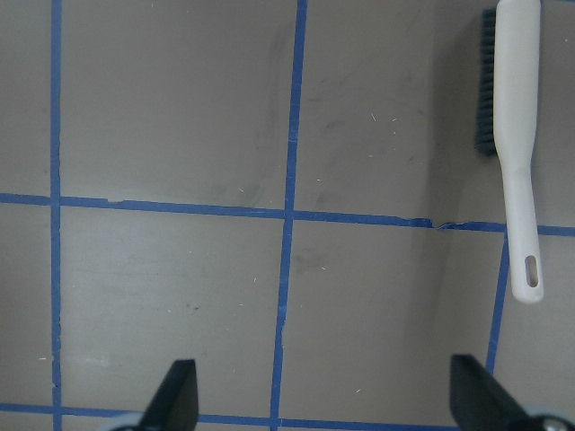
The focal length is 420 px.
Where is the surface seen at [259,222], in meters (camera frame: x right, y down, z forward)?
(-0.031, 0.006, 0.442)

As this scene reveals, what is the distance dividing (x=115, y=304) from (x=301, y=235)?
0.215 meters

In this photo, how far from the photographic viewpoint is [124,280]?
1.471 ft

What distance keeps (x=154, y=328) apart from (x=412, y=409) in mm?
305

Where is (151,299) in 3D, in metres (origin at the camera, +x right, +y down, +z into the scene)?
(-0.149, 0.089, 0.452)

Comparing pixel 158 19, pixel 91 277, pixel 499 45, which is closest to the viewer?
pixel 499 45

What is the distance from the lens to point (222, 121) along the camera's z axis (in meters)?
0.426

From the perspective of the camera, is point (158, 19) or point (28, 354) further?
point (28, 354)

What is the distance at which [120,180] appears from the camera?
1.422 feet

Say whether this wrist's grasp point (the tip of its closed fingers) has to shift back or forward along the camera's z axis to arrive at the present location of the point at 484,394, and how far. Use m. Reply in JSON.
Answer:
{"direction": "back", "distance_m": 0.041}

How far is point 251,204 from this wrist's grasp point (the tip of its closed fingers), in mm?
292

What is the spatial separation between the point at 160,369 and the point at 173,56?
1.099 ft

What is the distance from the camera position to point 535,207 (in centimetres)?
44.3

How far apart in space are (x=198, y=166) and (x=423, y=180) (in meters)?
0.236

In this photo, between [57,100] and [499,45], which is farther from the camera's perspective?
[57,100]

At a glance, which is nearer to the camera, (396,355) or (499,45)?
(499,45)

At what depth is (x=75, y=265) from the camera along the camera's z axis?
0.445m

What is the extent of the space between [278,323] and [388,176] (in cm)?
19.8

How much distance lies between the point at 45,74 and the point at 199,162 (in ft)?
0.577

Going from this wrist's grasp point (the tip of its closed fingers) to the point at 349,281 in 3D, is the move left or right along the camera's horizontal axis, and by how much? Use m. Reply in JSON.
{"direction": "right", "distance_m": 0.053}

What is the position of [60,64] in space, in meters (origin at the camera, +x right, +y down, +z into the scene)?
(-0.228, -0.153, 0.416)

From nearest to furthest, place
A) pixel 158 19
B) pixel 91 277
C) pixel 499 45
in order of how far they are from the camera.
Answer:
pixel 499 45 → pixel 158 19 → pixel 91 277

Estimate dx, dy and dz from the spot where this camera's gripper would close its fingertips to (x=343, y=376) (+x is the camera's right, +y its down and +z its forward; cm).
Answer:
(4.9, 12.1, 30.7)

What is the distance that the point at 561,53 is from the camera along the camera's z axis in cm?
42.1

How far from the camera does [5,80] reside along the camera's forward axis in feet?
1.369

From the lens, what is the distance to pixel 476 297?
457 mm

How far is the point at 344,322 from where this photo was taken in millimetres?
458
